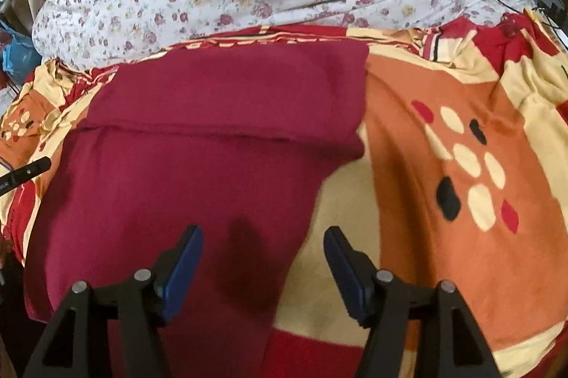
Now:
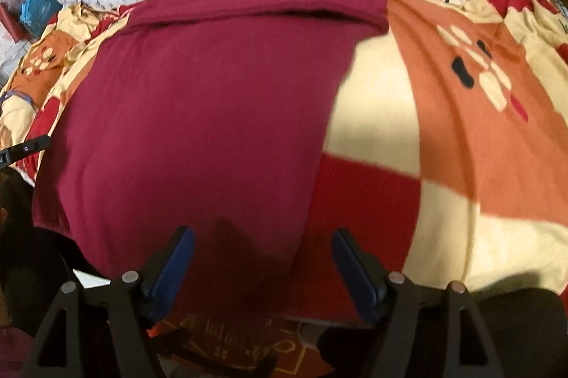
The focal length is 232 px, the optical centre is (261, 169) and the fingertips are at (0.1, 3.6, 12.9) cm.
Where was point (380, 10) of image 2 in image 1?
[355, 129]
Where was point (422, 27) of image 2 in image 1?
[406, 128]
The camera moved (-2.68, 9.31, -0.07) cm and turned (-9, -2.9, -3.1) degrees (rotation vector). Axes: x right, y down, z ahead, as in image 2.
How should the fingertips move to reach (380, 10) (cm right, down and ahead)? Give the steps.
Same point in image 1: (355, 129)
Lens distortion: too large to triangulate
Depth ≈ 15.5 cm
Right of the camera ≈ 11.0 cm
Down from the camera ≈ -14.8 cm
From the fingertips = (right, down, depth) − fingertips = (11.0, -14.8, 15.5) − (0.1, 3.6, 12.9) = (10.9, -18.4, 2.6) cm
Between the fingers? no
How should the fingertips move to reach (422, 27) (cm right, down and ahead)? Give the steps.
Same point in image 1: (406, 128)
Lens distortion: too large to triangulate
Depth ≈ 15.6 cm
Right of the camera ≈ 16.2 cm
Down from the camera ≈ -14.3 cm
From the fingertips = (right, down, depth) − fingertips = (16.2, -14.3, 15.6) − (0.1, 3.6, 12.9) = (16.1, -17.9, 2.7) cm
Between the fingers? no
